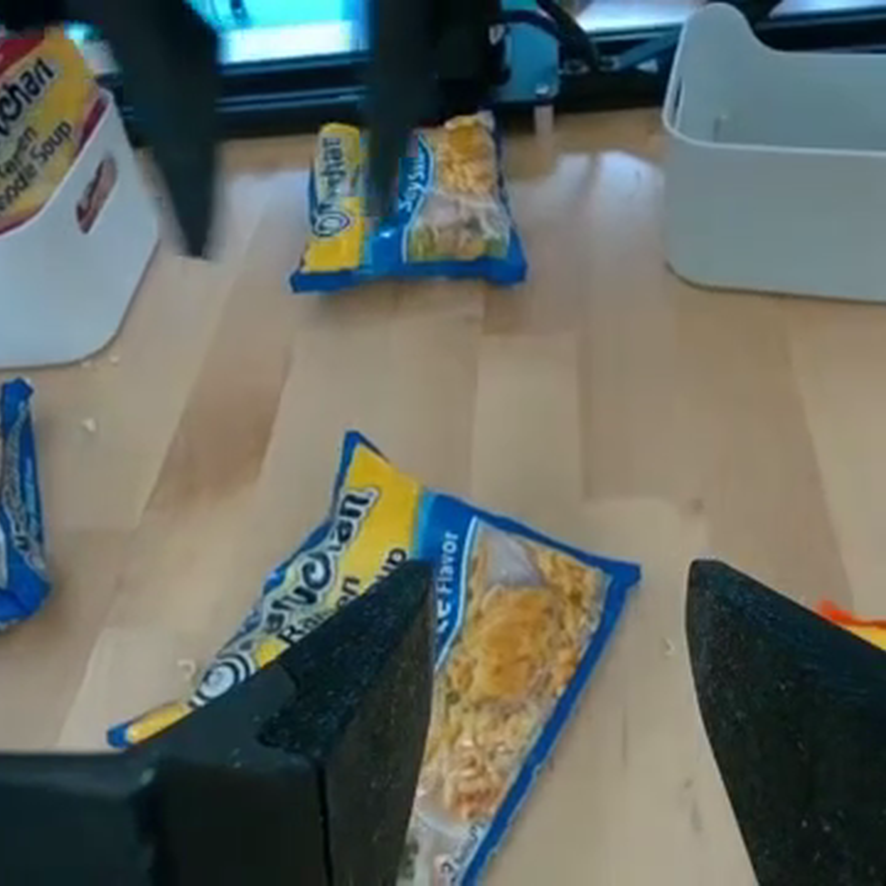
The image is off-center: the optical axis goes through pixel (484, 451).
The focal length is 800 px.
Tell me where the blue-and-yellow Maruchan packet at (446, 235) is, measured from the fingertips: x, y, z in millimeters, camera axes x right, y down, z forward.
(-29, -127, 290)
